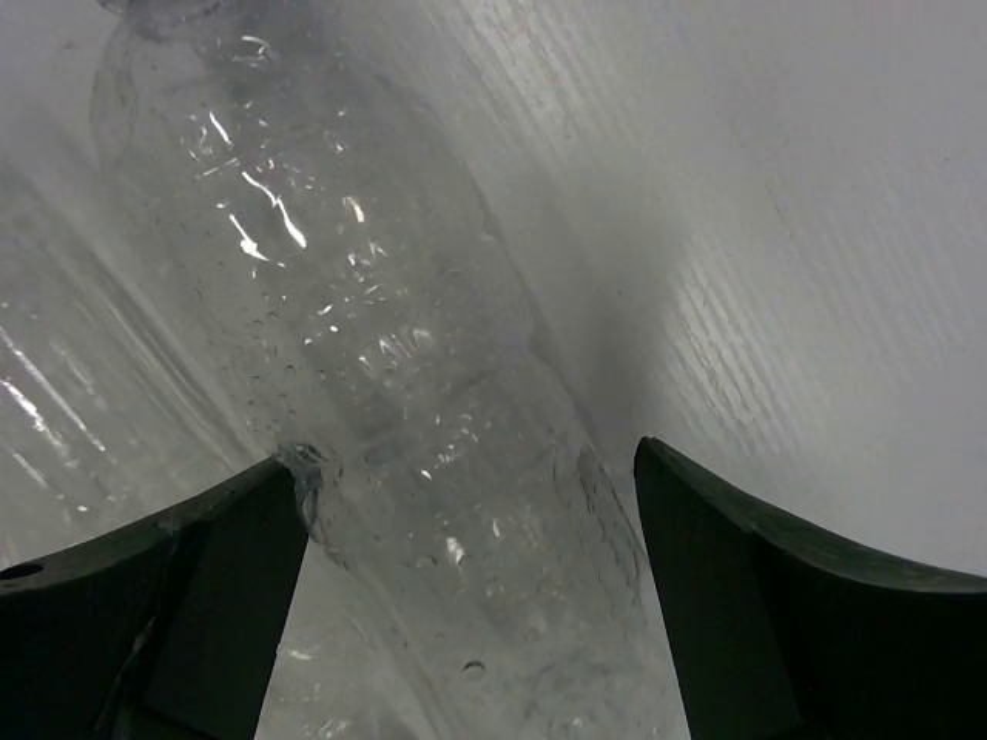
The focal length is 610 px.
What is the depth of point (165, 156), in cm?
14.5
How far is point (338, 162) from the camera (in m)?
0.14
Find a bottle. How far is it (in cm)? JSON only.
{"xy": [306, 207], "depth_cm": 14.3}
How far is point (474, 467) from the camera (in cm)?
15.6
